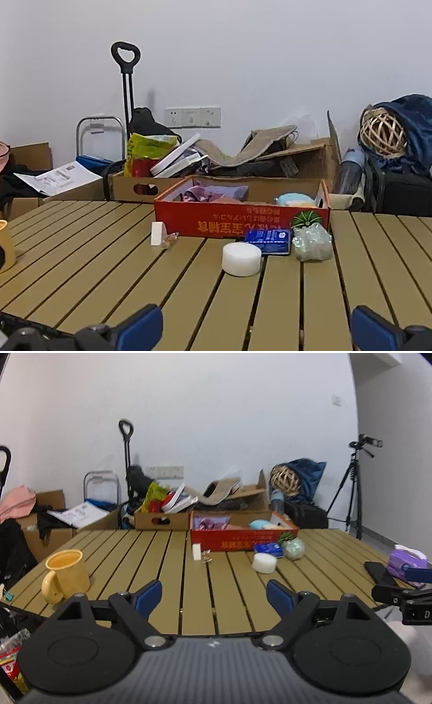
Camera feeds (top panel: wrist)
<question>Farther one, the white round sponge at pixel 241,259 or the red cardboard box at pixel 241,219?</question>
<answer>the red cardboard box</answer>
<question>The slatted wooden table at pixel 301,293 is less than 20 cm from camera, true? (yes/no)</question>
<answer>no</answer>
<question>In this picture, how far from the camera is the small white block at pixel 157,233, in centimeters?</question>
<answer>59.3 cm</answer>
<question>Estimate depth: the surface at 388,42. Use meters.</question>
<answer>1.135 m</answer>
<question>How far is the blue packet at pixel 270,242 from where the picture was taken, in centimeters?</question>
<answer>52.6 cm</answer>
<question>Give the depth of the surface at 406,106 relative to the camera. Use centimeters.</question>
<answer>103.3 cm</answer>
